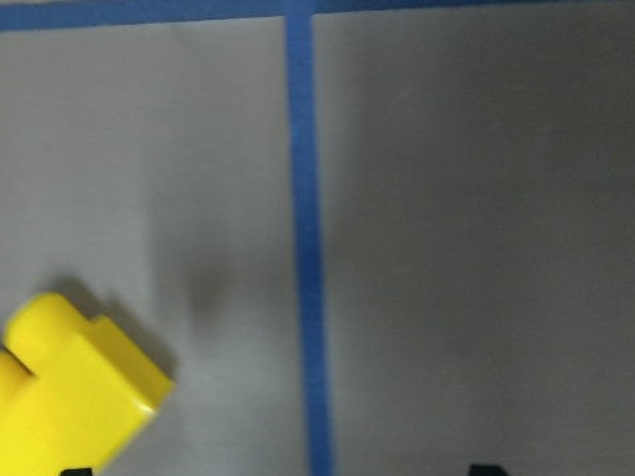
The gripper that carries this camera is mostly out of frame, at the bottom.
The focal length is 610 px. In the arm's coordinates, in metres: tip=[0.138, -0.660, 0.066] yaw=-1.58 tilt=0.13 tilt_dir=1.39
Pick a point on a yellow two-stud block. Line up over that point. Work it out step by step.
Yellow two-stud block: at (53, 404)
Going straight down, the gripper lands at: (291, 396)
Gap right in the image ~ -0.081 m
Gap up in the image ~ 0.003 m
Image right, in the arm's axes = (cos(yaw), sin(yaw)) = (cos(-1.58), sin(-1.58)) = (-0.009, -1.000)
Image up, in the arm's axes = (-sin(yaw), cos(yaw)) = (1.000, -0.009)
Move = gap right * image right + gap up * image up = -0.081 * (-0.009, -1.000) + 0.003 * (1.000, -0.009) = (0.004, 0.081) m
Target = tip + move = (0.138, -0.660) + (0.004, 0.081) = (0.142, -0.579) m
Length of the move = sqrt(0.004**2 + 0.081**2) = 0.081 m
Lined up already (within 0.02 m)? 0.081 >= 0.02, so no
